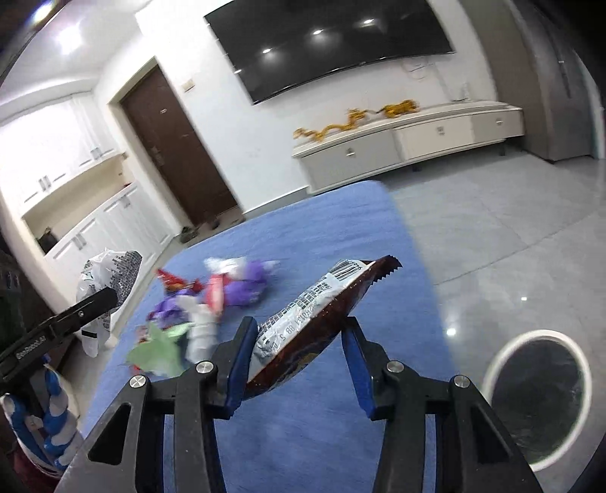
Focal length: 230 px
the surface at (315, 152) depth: 4 feet
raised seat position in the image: Not in this picture
